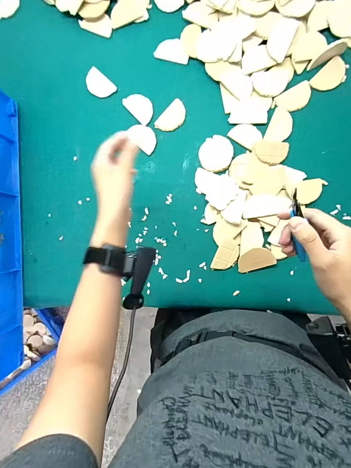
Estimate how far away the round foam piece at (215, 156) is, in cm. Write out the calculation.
Endpoints: (215, 135), (215, 173)
Real size ~ 7.7 cm
Apparent size = 173 - 135 = 38 px
Focal length ~ 250 px
Distance = focal length * real size / apparent size = 250 * 7.7 / 38 = 50.7 cm
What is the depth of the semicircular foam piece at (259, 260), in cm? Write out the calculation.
Endpoints: (237, 267), (275, 258)
Real size ~ 7.5 cm
Apparent size = sqrt((275 - 237)**2 + (267 - 258)**2) = 39 px
Distance = focal length * real size / apparent size = 250 * 7.5 / 39 = 48.1 cm
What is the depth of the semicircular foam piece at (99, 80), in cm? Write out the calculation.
Endpoints: (88, 70), (114, 93)
Real size ~ 7.3 cm
Apparent size = sqrt((114 - 88)**2 + (93 - 70)**2) = 35 px
Distance = focal length * real size / apparent size = 250 * 7.3 / 35 = 52.1 cm
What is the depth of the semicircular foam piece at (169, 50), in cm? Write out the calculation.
Endpoints: (153, 55), (188, 55)
Real size ~ 7.2 cm
Apparent size = 188 - 153 = 35 px
Distance = focal length * real size / apparent size = 250 * 7.2 / 35 = 51.4 cm
